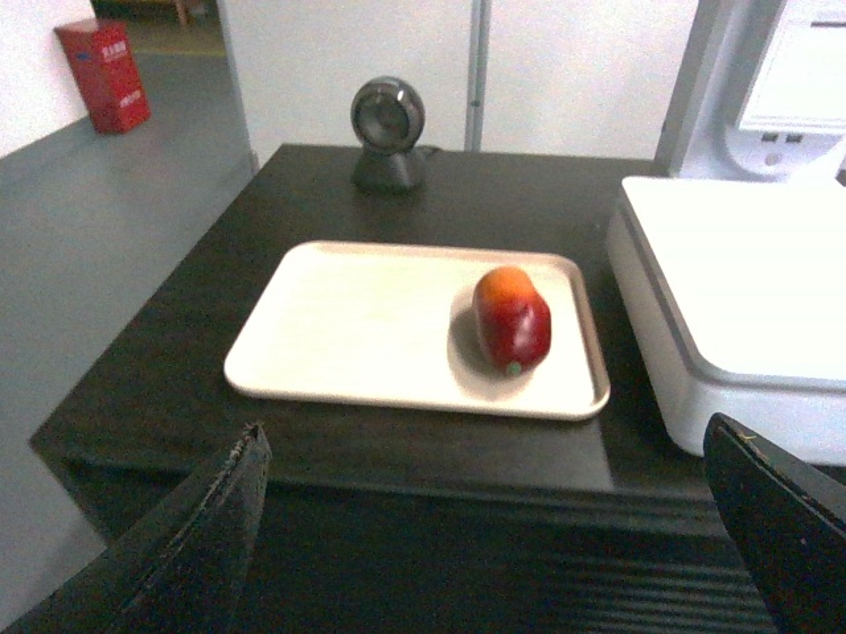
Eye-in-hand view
Would shifting the gripper slightly rightward, as seen by the camera, bring it nearer to the dark red mango?
Answer:
Yes
To separate the dark red mango from the gripper, is it good advice to move the dark red mango toward the camera image's left?
Answer:
No
